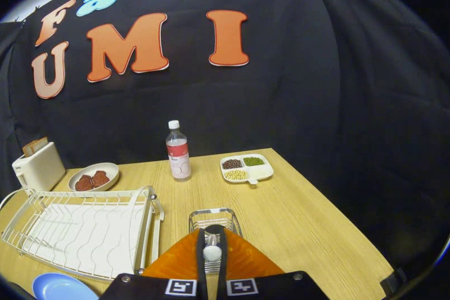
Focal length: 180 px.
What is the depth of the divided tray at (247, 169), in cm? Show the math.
Actual span ≈ 14.5 cm
Edge pixels: (221, 173), (272, 166)
Apparent span = √((272 − 221)² + (173 − 166)²) = 51 px
Depth = focal length × actual span ÷ apparent span = 180 × 14.5 ÷ 51 = 51.2 cm
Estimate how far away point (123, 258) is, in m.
0.256
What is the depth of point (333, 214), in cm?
30.4
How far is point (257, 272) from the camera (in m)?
0.079
